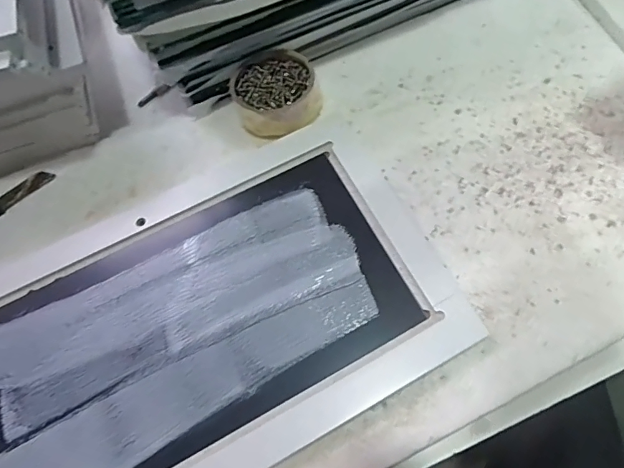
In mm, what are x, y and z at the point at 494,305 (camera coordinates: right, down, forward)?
(152, 60, 369)

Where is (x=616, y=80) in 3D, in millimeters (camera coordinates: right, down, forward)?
(316, -160, 436)

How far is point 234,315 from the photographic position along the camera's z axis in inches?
15.47

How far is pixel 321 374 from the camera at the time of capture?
36.1 centimetres

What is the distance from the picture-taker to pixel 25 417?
0.390 metres

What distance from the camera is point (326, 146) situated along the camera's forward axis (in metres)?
0.451

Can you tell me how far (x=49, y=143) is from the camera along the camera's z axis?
51.3 centimetres

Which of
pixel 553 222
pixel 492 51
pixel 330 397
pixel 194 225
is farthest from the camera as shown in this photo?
pixel 492 51

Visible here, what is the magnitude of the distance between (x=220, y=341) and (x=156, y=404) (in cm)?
6.4

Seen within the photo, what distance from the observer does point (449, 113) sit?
457mm

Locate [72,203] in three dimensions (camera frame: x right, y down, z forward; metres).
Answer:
(-0.230, -0.031, 0.487)

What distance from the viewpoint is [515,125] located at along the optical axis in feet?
1.434

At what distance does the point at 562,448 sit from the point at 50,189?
64.6 cm

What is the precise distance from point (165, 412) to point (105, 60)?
393 mm

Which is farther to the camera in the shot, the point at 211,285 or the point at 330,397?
the point at 211,285

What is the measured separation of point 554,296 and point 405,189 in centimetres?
16.1

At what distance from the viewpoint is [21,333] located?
0.422 meters

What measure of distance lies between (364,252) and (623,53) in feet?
1.173

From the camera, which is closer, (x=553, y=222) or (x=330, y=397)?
(x=330, y=397)

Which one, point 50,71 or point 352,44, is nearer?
point 50,71

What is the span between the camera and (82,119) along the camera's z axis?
0.491 meters

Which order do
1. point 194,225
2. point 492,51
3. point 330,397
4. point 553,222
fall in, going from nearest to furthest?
point 330,397 < point 553,222 < point 194,225 < point 492,51

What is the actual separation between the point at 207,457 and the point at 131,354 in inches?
4.12
